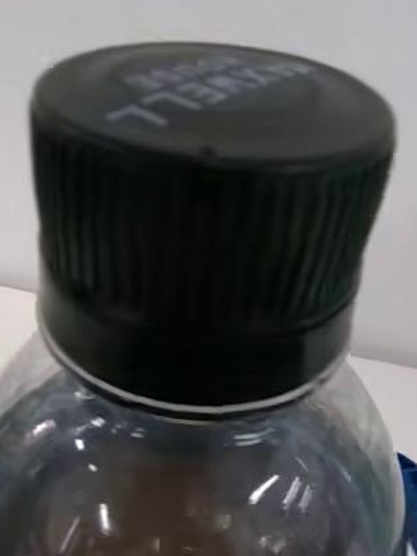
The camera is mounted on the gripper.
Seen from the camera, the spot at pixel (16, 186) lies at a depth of 26.8 cm.
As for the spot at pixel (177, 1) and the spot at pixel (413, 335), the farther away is the spot at pixel (413, 335).
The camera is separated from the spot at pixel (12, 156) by 25.8 cm.
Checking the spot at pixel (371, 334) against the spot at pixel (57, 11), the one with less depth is the spot at pixel (57, 11).
